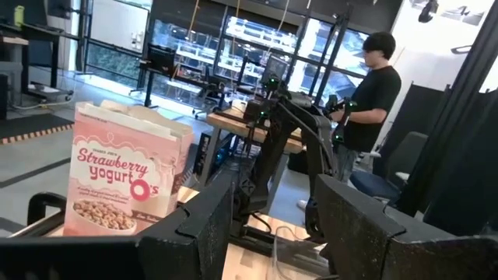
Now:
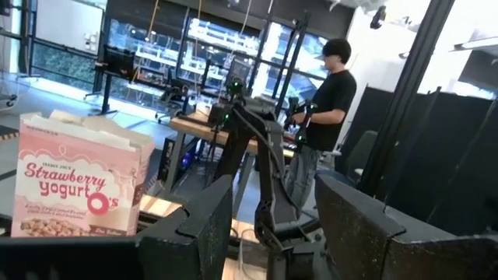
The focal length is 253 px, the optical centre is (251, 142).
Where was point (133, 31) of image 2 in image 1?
[174, 30]
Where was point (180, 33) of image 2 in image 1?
[219, 31]
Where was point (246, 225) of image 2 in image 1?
[280, 222]
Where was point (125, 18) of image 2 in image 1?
[168, 18]
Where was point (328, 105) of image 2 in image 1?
[369, 103]
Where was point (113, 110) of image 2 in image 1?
[154, 106]
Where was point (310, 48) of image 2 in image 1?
[350, 44]
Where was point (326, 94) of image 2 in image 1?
[366, 92]
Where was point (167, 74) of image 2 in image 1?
[205, 71]
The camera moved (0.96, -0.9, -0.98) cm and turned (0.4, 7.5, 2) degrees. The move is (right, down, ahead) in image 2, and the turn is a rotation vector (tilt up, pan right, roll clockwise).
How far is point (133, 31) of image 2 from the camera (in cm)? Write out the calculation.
In image 1: (174, 30)
Lens distortion: small
With the camera's turn undone = (174, 30) rotated by (-0.4, -7.5, -2) degrees = (132, 30)
Parallax in x = 132 − 133 = -1 px, too small to triangulate
Depth by eye ≈ 428.9 cm
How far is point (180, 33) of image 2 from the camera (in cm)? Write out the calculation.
In image 1: (219, 31)
Lens distortion: small
With the camera's turn undone = (219, 31) rotated by (-0.4, -7.5, -2) degrees = (181, 32)
Parallax in x = 181 − 180 = 1 px, too small to triangulate
Depth by eye ≈ 434.5 cm
